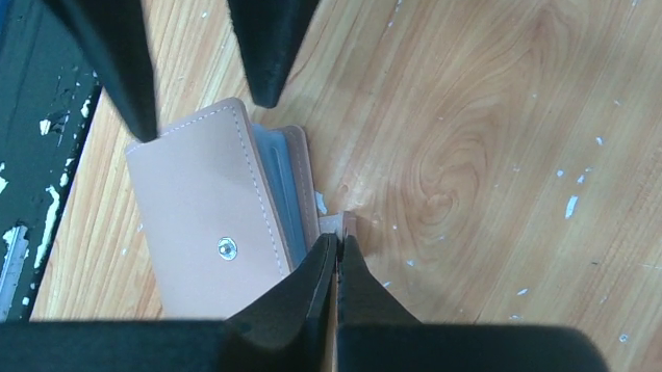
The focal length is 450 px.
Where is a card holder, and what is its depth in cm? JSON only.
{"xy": [221, 175], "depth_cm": 16.6}
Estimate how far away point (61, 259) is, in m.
0.226
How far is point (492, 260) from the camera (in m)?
0.178
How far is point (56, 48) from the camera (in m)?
0.217
